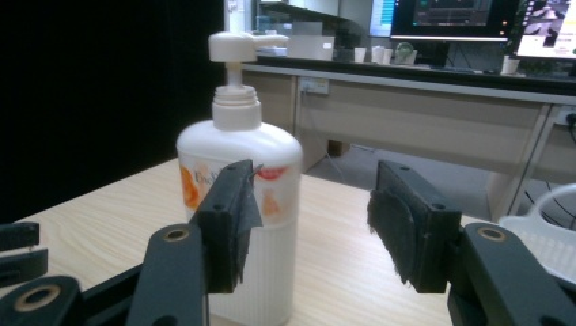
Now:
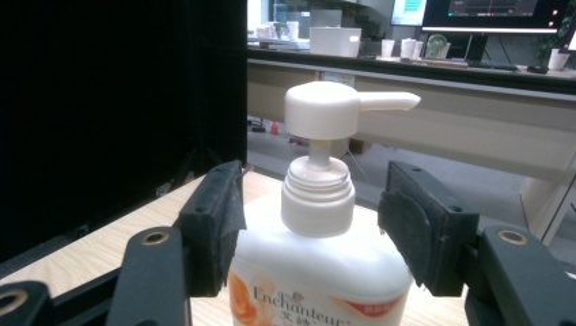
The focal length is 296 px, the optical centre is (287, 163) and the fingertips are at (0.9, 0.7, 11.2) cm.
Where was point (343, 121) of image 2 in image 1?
[241, 51]
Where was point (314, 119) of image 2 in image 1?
[223, 49]
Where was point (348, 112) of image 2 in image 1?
[244, 45]
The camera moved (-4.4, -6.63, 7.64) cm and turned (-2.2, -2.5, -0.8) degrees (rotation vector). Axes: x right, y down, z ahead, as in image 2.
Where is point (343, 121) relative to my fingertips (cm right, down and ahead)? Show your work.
Same point in image 1: (241, 51)
Lens distortion: small
With the camera's turn undone = (241, 51) rotated by (2.2, 2.5, 0.8) degrees = (255, 38)
Shift in x = 255 - 343 = -88 px
Pixels from centre = 255 - 287 = -32 px
Depth = (focal length * move right - pixels from centre * move ahead) / shift = (296 * (-4.4) - (-32) * 7.64) / (-88) = (-1302.4 - (-244.48)) / (-88) = -1057.92 / (-88) = 12.0 cm
Right of the camera = (x - centre x) * depth / focal length = (343 - 287) * 12.0 / 296 = 2.3 cm
Down from the camera = (y - centre y) * depth / focal length = (121 - 163) * 12.0 / 296 = -1.7 cm
Offset = (right, down, depth) - fingertips = (2.3, -1.7, 12.0) - (0.9, 0.7, 11.2) = (1.4, -2.4, 0.8) cm
Between the fingers? no
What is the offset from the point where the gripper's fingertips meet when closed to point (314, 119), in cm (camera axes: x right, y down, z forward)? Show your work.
Same point in image 1: (223, 49)
Lens distortion: small
With the camera's turn undone = (223, 49) rotated by (2.2, 2.5, 0.8) degrees = (237, 36)
Shift in y = 36 - 119 = -83 px
Pixels from centre = 36 - 163 = -127 px
Depth = (focal length * move down - pixels from centre * move ahead) / shift = (296 * (-6.63) - (-127) * 7.64) / (-83) = (-1962.48 - (-970.28)) / (-83) = -992.2 / (-83) = 12.0 cm
Right of the camera = (x - centre x) * depth / focal length = (314 - 287) * 12.0 / 296 = 1.1 cm
Down from the camera = (y - centre y) * depth / focal length = (119 - 163) * 12.0 / 296 = -1.8 cm
Offset = (right, down, depth) - fingertips = (1.1, -1.8, 12.0) - (0.9, 0.7, 11.2) = (0.2, -2.5, 0.8) cm
Between the fingers? no
